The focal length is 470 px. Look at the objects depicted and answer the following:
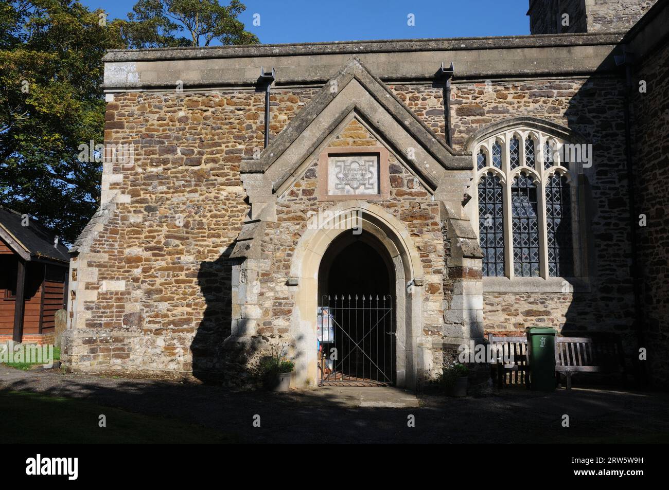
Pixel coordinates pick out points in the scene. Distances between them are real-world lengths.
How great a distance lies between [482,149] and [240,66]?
7239 millimetres

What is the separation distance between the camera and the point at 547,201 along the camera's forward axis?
1284 cm

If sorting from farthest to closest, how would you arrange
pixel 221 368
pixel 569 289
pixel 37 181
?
pixel 37 181 → pixel 569 289 → pixel 221 368

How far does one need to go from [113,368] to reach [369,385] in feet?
22.9

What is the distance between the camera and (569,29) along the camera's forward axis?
59.6 ft

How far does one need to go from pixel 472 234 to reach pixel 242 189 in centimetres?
675

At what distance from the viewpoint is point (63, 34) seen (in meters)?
21.0

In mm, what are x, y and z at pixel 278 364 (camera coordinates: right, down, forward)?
(-1048, 2231, 8773)

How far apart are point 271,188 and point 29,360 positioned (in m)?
9.98

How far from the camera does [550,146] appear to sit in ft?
42.2

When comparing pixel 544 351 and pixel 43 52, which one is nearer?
pixel 544 351

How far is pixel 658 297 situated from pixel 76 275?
1447cm

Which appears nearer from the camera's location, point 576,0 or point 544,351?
point 544,351

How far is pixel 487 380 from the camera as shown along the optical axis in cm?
871

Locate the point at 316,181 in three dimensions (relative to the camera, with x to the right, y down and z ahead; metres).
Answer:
(-0.36, -1.26, 9.40)

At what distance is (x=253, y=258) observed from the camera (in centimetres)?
898

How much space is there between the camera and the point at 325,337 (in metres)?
10.5

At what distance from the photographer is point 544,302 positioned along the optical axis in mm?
12125

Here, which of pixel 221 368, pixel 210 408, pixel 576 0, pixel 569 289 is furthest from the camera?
pixel 576 0

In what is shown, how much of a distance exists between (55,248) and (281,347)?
1467 cm

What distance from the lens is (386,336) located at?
37.4 ft

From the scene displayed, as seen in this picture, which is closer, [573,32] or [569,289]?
[569,289]

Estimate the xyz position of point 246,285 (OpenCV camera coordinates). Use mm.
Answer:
(-1673, 761, 8938)
